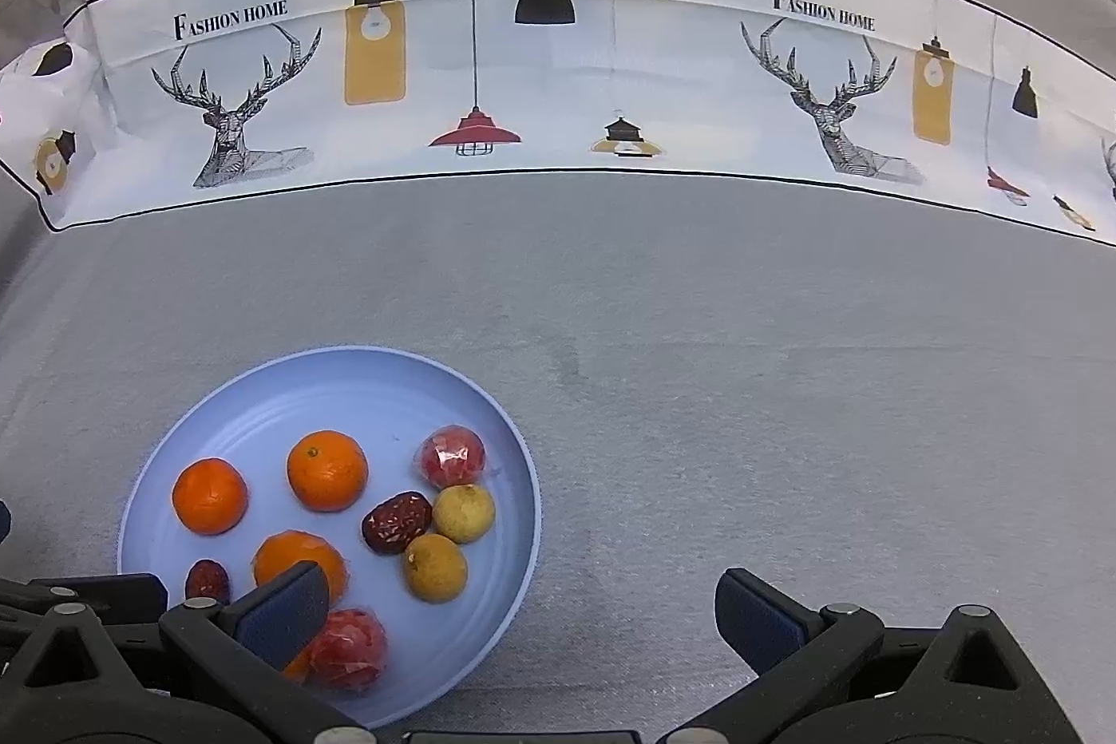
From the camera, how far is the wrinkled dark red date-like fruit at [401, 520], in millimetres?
252

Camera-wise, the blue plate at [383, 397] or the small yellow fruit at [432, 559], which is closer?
small yellow fruit

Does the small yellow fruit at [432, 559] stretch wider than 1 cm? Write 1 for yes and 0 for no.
1

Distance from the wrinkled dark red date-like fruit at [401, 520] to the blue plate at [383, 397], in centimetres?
8

